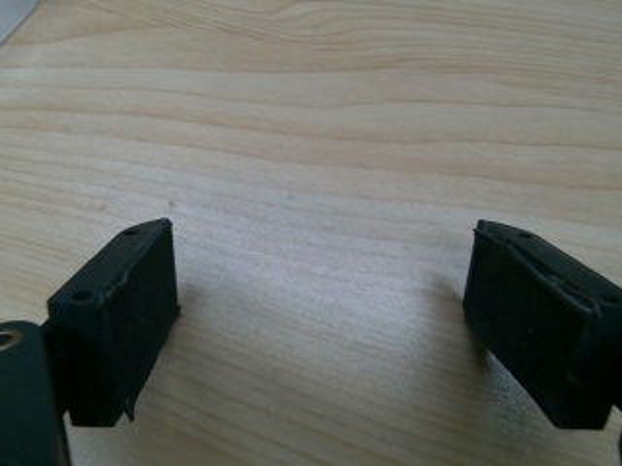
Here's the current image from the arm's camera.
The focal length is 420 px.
Input: camera to the surface at <564, 305> distance pls
Round it.
Output: 7 centimeters
Input: From this vantage point, how far off is the surface at <471, 356>? Round it.
Output: 10 centimeters
Input: What's the depth of the surface at <49, 338> in this frame? Round it.
Output: 6 centimeters
Input: If I'm looking through this camera, how far away is the surface at <156, 282>? Round it.
Output: 8 centimeters
